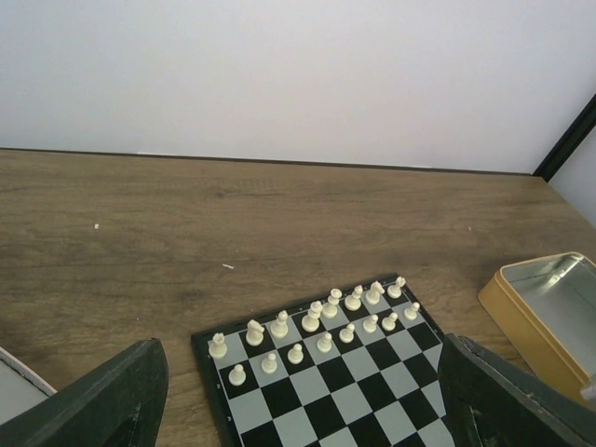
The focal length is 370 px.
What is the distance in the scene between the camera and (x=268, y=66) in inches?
22.52

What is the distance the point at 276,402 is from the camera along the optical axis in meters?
0.34

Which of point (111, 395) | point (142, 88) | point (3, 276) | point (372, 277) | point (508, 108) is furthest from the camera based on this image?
point (508, 108)

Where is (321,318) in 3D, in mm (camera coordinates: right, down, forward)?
(23, 107, 422)

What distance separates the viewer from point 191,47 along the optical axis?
0.53 metres

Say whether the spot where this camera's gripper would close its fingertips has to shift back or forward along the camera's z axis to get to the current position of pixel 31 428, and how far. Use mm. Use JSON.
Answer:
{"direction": "back", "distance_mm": 41}

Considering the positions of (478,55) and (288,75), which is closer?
(288,75)

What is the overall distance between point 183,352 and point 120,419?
0.33m

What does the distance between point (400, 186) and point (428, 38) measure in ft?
0.83

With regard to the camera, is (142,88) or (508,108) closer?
(142,88)

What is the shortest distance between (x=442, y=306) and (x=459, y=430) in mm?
445

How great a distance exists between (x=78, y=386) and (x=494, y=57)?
0.77 metres

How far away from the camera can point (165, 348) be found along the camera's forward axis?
37.9 cm

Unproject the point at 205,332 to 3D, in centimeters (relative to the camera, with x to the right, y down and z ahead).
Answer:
(-10.2, 11.2, 38.4)

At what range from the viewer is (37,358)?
1.137ft

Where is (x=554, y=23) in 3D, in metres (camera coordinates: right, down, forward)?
(0.435, -0.349, 0.621)

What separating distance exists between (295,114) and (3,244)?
1.507ft

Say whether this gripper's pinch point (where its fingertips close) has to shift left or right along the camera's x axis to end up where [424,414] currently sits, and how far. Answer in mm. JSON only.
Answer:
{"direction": "right", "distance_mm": 123}

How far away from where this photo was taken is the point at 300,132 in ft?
2.19

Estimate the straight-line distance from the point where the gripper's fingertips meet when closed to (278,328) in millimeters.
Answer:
306

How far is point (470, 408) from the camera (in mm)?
79

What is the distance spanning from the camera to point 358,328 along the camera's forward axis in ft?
1.39

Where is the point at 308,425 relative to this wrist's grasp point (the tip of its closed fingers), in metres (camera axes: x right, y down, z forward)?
(0.006, 0.149, 0.241)

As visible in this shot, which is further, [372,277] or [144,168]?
[144,168]

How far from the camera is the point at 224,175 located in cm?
60.8

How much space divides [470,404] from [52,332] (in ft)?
1.36

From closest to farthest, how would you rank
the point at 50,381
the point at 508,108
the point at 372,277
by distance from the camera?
the point at 50,381 → the point at 372,277 → the point at 508,108
